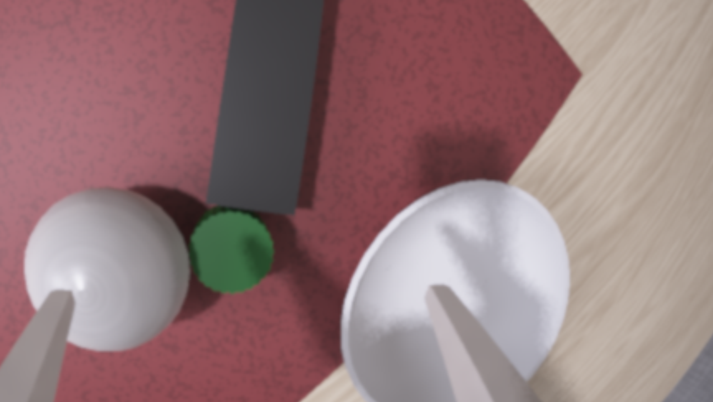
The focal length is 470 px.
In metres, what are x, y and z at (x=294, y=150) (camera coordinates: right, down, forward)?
(-0.025, -0.020, 0.189)

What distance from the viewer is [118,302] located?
0.140m

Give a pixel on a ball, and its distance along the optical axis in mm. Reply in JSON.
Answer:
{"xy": [109, 266], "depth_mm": 138}

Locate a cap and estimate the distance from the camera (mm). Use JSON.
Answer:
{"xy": [230, 249], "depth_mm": 180}

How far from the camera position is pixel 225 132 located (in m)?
0.180

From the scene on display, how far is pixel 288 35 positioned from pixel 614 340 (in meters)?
0.285

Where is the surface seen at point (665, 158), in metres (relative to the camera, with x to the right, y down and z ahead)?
(0.218, -0.021, 0.283)

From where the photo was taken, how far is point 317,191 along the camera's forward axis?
0.219m

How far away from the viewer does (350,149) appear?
221 mm

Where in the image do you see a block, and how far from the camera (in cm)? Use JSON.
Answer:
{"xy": [268, 84], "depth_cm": 18.3}

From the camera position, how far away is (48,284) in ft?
0.438

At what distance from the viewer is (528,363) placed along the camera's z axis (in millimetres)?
236

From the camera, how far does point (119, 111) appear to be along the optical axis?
19.0 centimetres

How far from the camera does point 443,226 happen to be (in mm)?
232

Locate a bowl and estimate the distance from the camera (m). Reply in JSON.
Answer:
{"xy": [484, 269], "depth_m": 0.244}
